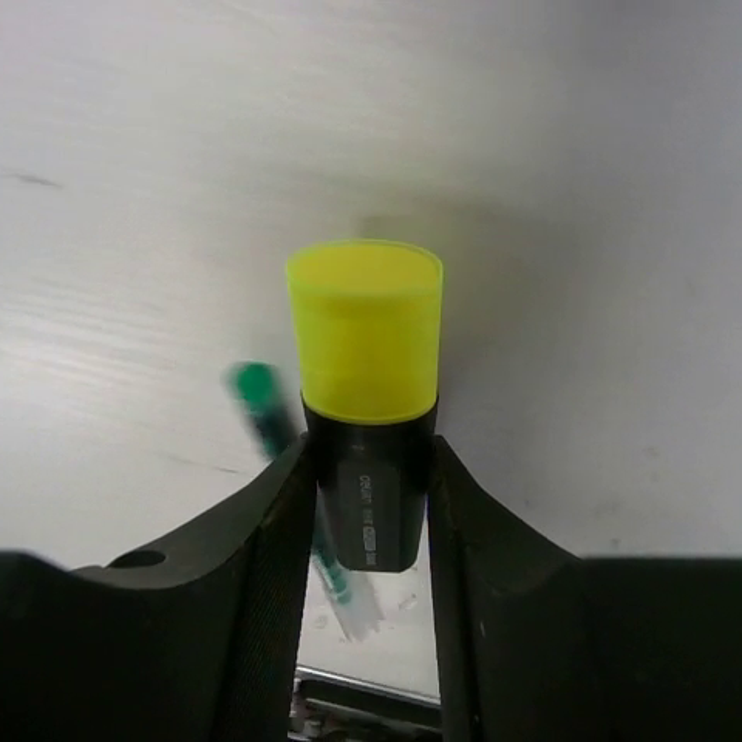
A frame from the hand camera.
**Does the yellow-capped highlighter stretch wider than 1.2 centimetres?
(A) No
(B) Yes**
(B) Yes

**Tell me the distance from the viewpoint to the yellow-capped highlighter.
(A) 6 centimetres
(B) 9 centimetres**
(B) 9 centimetres

